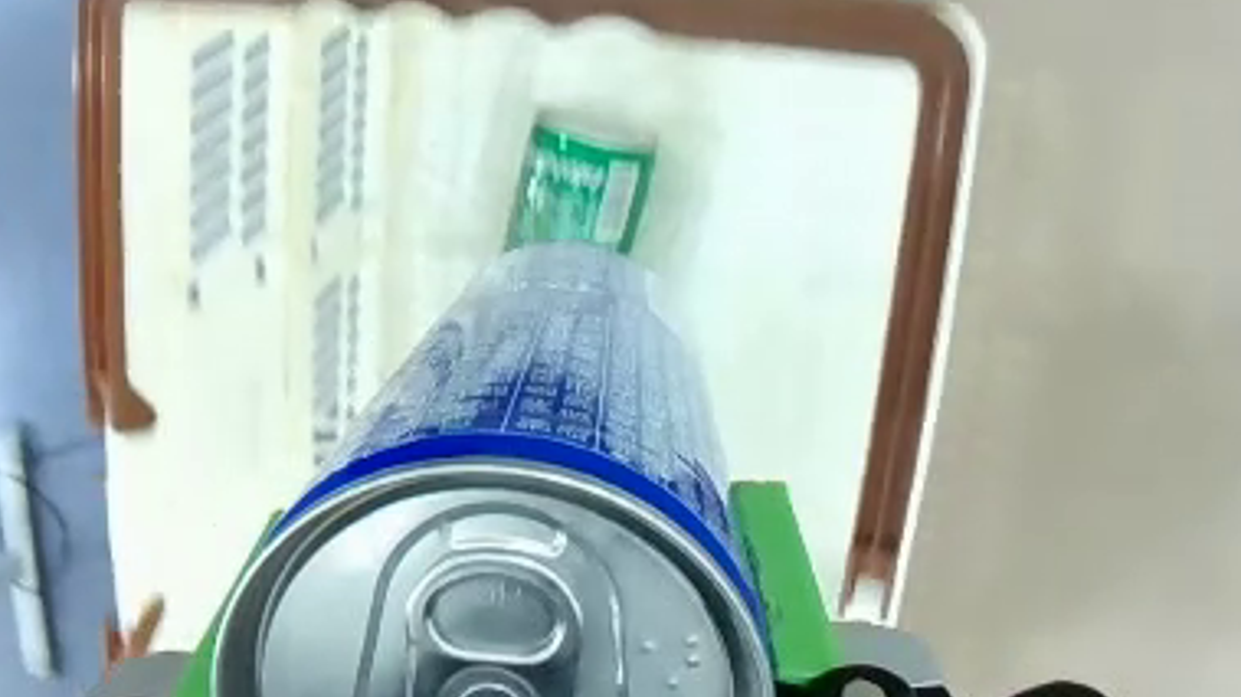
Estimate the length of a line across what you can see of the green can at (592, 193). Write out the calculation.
Physical size ≈ 4.8 cm
Opposite edges: (522, 178), (644, 205)
Size in pixels = √((644 − 522)² + (205 − 178)²) = 125 px
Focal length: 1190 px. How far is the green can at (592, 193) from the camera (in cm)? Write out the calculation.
Distance from the camera = focal length × physical size ÷ size in pixels = 1190 × 4.8 ÷ 125 = 45.7 cm
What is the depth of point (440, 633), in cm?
10.7
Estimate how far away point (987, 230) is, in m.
0.45
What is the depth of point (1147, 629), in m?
0.45
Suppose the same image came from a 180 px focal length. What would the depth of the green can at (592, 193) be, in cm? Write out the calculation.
Distance from the camera = focal length × physical size ÷ size in pixels = 180 × 4.8 ÷ 125 = 6.9 cm
